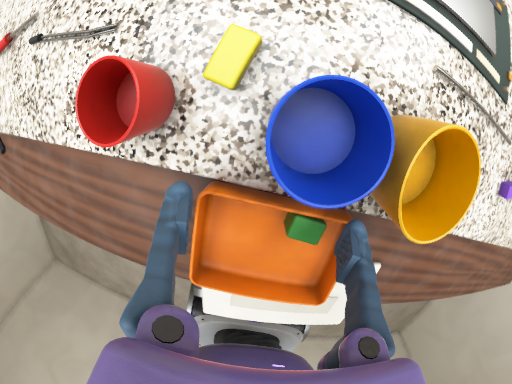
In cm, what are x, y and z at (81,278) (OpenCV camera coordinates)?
(-179.2, 88.8, 146.0)

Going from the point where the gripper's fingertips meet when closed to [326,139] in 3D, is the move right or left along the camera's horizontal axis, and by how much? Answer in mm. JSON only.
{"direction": "right", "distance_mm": 44}

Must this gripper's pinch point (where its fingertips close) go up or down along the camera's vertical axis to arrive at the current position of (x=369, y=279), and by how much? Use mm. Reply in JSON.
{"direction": "down", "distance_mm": 25}

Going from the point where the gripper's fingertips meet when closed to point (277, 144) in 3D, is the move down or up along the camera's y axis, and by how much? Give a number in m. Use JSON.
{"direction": "up", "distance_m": 0.053}

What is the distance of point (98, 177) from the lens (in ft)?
0.634

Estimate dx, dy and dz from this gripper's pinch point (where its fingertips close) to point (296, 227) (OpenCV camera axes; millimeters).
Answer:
(24, 10, 27)

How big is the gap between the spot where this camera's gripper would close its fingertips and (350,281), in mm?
64

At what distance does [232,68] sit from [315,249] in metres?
0.181

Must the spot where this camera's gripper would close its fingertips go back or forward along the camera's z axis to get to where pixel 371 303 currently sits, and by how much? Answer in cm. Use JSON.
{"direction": "back", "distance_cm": 6.4}

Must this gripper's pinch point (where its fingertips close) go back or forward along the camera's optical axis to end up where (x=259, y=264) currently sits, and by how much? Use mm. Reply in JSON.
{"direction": "forward", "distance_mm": 75}

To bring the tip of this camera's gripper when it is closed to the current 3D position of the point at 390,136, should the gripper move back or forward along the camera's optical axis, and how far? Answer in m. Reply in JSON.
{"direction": "back", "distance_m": 0.041}

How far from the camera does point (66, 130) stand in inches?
6.18

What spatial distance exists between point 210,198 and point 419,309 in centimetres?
254.2

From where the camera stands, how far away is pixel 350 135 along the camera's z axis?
143 millimetres

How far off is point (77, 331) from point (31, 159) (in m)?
1.864

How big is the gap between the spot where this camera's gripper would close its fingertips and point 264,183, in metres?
0.046

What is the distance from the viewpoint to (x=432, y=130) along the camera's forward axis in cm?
8.6

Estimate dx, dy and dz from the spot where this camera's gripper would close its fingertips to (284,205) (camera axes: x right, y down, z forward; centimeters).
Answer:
(1.4, -0.7, 2.6)

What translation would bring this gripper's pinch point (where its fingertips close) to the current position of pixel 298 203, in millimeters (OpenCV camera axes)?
(28, -8, 39)

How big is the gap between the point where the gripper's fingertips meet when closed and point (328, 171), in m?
0.062
